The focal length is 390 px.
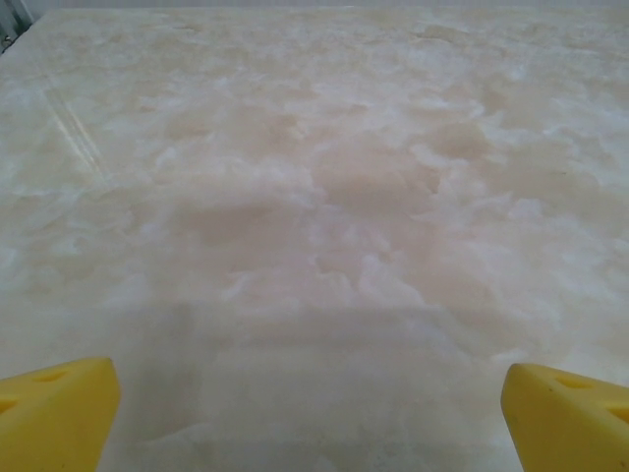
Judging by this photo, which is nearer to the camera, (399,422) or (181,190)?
(399,422)

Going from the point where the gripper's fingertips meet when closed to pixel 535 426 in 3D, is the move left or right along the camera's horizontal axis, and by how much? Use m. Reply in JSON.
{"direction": "right", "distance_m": 0.048}

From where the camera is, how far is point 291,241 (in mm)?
192

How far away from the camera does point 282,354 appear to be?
156 millimetres

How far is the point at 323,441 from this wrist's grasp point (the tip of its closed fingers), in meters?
0.057

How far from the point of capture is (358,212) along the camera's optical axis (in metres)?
0.202

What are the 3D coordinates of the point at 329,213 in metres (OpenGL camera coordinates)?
(0.011, 0.013, -0.202)

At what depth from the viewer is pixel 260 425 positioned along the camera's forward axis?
14.0cm

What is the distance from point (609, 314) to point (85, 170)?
0.914ft

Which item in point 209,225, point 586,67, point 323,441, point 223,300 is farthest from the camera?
point 586,67

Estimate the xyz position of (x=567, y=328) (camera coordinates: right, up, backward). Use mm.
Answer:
(109, -37, -160)

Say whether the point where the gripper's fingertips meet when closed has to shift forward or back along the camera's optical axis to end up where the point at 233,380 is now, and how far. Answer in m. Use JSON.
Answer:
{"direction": "forward", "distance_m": 0.057}

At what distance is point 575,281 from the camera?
174 millimetres

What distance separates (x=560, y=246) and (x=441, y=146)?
0.287 ft

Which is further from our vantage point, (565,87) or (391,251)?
(565,87)

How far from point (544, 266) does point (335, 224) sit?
0.100 meters

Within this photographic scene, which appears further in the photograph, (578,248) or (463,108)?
(463,108)

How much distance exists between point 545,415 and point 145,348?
0.464 feet

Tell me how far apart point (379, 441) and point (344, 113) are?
19.6 centimetres

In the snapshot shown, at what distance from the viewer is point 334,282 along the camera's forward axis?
0.579 ft

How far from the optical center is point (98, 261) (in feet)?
0.613

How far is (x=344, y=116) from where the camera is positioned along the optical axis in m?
0.254

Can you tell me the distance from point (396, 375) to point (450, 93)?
206 mm

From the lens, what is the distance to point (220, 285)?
177 mm

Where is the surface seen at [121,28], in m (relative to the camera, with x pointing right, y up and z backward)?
(-0.168, 0.190, -0.344)

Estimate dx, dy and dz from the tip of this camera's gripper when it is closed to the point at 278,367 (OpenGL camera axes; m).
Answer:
(-0.012, -0.016, -0.059)

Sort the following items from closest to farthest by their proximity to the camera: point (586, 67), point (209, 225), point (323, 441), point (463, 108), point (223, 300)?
point (323, 441) < point (223, 300) < point (209, 225) < point (463, 108) < point (586, 67)
